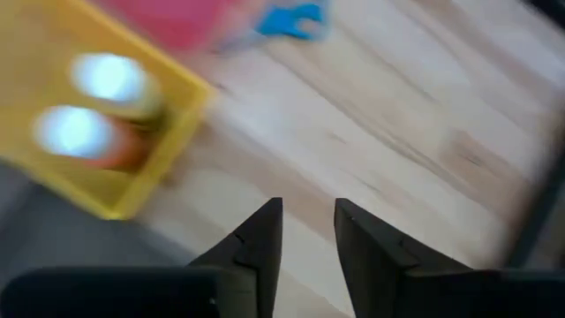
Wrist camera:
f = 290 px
Camera distance of the point at (312, 140)? Give it in centimetres.
=> That's 27.7 cm.
what is distance of the point at (350, 228) to the camera
Give it in centimetres.
=> 8.5 cm, roughly.
Looking at this photo, is the point at (385, 71) or the point at (146, 185) farther from where the picture was taken?
=> The more distant is the point at (385, 71).
How far is the point at (330, 102) from where the picture was taken? Give it in centimetres.
=> 28.4 cm.
The point at (264, 177) vs the point at (149, 173), which is nearer the lens?
=> The point at (149, 173).
I'm wondering how far the point at (330, 102) is from the point at (385, 71). Give it in centimetres.
=> Roughly 6.9 cm in a straight line.
How far off is the point at (146, 185) from the point at (350, 228)? Give it in centimetres.
=> Just about 16.0 cm.
Kindly provide the distance between the point at (312, 140) and the point at (264, 177). Give it in centimetres.
=> About 5.8 cm, straight-line.
